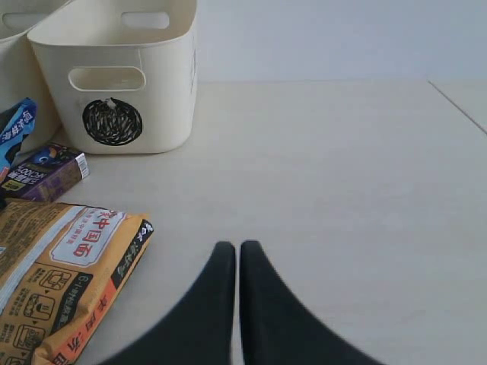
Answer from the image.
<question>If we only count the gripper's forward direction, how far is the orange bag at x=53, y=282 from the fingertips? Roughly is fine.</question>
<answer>around 12 cm</answer>
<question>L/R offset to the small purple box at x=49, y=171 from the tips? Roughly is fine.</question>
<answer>left: 20 cm</answer>
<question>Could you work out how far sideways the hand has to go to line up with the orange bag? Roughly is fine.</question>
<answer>left: 13 cm</answer>
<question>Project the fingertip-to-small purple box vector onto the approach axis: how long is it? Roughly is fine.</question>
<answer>around 27 cm</answer>
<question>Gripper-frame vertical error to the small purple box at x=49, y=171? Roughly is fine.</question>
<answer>down: 7 cm</answer>
